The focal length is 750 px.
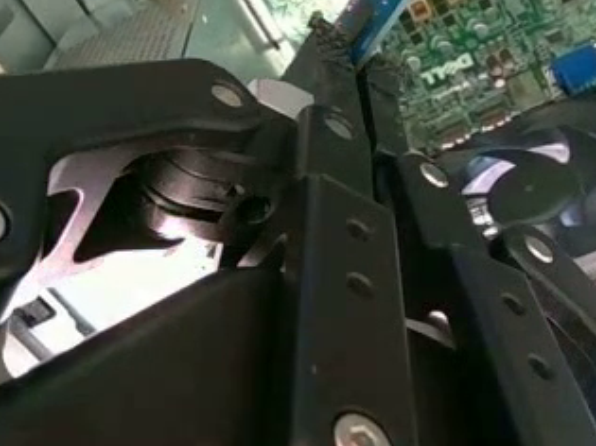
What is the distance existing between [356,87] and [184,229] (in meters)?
0.051

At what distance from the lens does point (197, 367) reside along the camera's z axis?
0.074 m

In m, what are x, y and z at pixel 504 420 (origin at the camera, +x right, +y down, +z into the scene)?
(0.021, 0.020, 0.079)

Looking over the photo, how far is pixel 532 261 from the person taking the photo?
0.372ft

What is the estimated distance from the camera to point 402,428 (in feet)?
0.232

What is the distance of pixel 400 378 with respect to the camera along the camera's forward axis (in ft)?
0.249

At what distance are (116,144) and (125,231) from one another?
0.019 m

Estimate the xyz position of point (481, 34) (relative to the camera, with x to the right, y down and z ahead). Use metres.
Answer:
(0.088, -0.090, 0.352)

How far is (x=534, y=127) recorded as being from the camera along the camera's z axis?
1.080ft

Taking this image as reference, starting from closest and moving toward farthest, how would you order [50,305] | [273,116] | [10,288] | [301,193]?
[10,288] → [301,193] → [273,116] → [50,305]

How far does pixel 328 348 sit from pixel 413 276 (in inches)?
1.36

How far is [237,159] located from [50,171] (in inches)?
1.30

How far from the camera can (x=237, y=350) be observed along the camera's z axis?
78 millimetres

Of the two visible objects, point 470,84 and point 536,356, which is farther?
point 470,84

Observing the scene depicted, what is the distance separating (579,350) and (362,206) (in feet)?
0.120

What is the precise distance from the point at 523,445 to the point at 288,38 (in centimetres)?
31.0

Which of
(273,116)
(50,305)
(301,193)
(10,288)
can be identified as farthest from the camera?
(50,305)

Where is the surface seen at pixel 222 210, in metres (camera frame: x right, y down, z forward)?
(-0.011, -0.002, 0.114)

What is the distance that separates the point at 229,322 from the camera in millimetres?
81

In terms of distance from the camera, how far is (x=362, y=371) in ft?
0.244

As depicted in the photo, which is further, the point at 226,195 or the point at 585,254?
the point at 585,254

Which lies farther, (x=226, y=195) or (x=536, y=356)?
(x=226, y=195)

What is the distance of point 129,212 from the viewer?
11.0 cm
